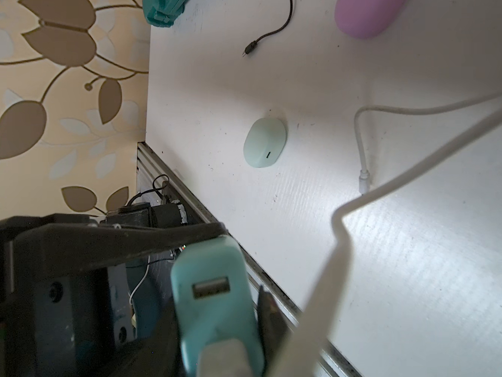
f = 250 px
With the mint headset case at column 265, row 143 as the reference, is the big white plug down or up on screen? -> Down
Does the width of the mint headset case at column 265, row 143 exceed 3 cm? True or false? -> True
Which way does the big white plug need to move relative to the camera to reach the mint headset case at column 265, row 143, farther or closer? -> Farther
